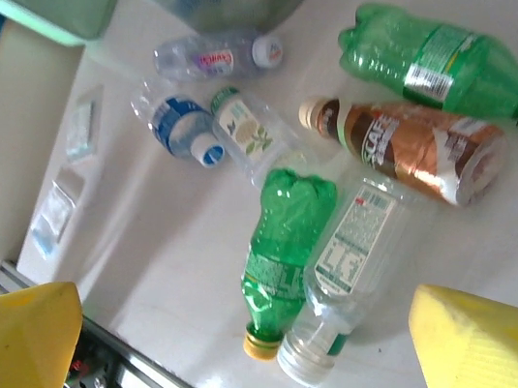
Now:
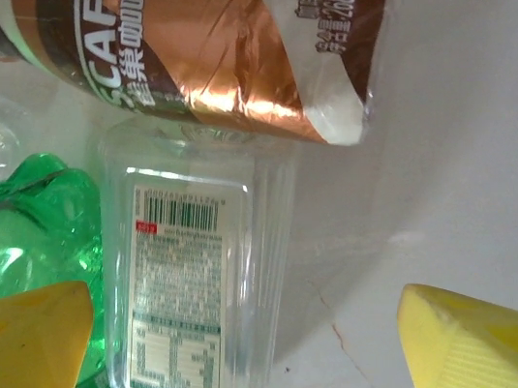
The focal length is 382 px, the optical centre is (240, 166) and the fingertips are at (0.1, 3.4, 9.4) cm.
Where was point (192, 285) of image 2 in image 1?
[365, 230]
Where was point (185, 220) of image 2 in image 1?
[375, 203]
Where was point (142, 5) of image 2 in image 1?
[394, 130]
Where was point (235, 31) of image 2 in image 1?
[421, 147]
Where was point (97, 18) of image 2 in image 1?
[377, 129]
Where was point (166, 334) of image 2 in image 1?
[344, 247]
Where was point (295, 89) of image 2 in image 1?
[435, 170]
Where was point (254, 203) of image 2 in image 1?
[406, 207]
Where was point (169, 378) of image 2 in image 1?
[335, 269]
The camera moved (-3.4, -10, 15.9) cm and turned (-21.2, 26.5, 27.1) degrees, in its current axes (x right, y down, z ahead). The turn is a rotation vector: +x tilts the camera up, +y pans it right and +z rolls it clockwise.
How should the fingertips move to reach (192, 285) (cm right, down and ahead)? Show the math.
In image 1: (365, 230)
Lens distortion: small
Corrected for the turn = (365, 230) rotated by (21.2, -26.5, -27.1) degrees = (170, 68)
Parallax in y = 68 − 285 = -217 px
Pixels from centre = 68 − 166 = -98 px
Depth = (focal length × move down − pixels from centre × move ahead) ÷ parallax = (382 × (-10) − (-98) × 15.9) ÷ (-217) = (-3820 − (-1558.2)) ÷ (-217) = -2261.8 ÷ (-217) = 10.4 cm
Right of the camera = (x − centre x) × depth ÷ focal length = (192 − 240) × 10.4 ÷ 382 = -1.3 cm
Down from the camera = (y − centre y) × depth ÷ focal length = (285 − 166) × 10.4 ÷ 382 = 3.2 cm
Offset = (right, down, depth) − fingertips = (-1.3, 3.2, 10.4) − (0.1, 3.4, 9.4) = (-1.4, -0.2, 1.0) cm
Is that point where the fingertips would close? maybe
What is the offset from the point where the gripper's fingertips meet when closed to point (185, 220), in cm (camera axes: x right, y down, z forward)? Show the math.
In image 1: (375, 203)
Lens distortion: small
Corrected for the turn = (375, 203) rotated by (21.2, -26.5, -27.1) degrees = (167, 39)
Parallax in y = 39 − 220 = -181 px
Pixels from centre = 39 − 166 = -127 px
Depth = (focal length × move down − pixels from centre × move ahead) ÷ parallax = (382 × (-10) − (-127) × 15.9) ÷ (-181) = (-3820 − (-2019.3)) ÷ (-181) = -1800.7 ÷ (-181) = 9.9 cm
Right of the camera = (x − centre x) × depth ÷ focal length = (185 − 240) × 9.9 ÷ 382 = -1.4 cm
Down from the camera = (y − centre y) × depth ÷ focal length = (220 − 166) × 9.9 ÷ 382 = 1.4 cm
Offset = (right, down, depth) − fingertips = (-1.4, 1.4, 9.9) − (0.1, 3.4, 9.4) = (-1.5, -2.0, 0.5) cm
Is that point where the fingertips would close? maybe
